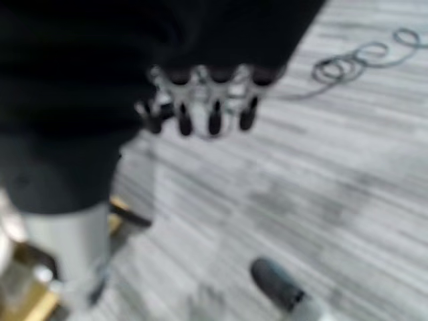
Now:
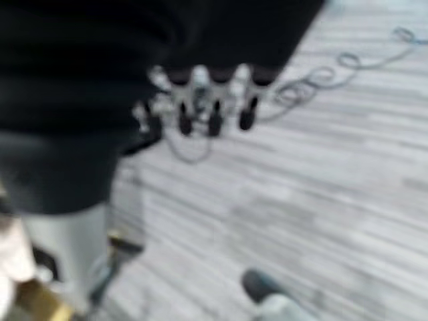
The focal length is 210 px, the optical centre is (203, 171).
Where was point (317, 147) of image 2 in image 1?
[355, 132]
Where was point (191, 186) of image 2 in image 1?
[207, 164]
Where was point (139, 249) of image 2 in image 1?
[147, 223]
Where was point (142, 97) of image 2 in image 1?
on the gripper
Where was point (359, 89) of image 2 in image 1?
[413, 69]
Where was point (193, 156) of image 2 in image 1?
hidden
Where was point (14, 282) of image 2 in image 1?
[11, 241]
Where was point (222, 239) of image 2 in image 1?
[234, 222]
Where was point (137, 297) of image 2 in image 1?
[141, 270]
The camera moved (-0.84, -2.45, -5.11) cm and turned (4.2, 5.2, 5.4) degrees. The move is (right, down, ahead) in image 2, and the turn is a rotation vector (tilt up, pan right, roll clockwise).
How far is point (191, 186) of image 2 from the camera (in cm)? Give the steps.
Match in image 1: (207, 164)
Lens distortion: small
Without the rotation = (207, 164) rotated by (-4.2, -5.2, -5.4) degrees = (188, 180)
Disparity in y = 180 − 186 = -6 px, too small to triangulate
Depth by eye ≈ 78.4 cm
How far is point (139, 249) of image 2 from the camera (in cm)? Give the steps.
Match in image 1: (147, 223)
Lens distortion: small
Without the rotation = (147, 223) rotated by (-4.2, -5.2, -5.4) degrees = (131, 248)
Disparity in x = 131 − 139 = -8 px, too small to triangulate
Depth by eye ≈ 67.1 cm
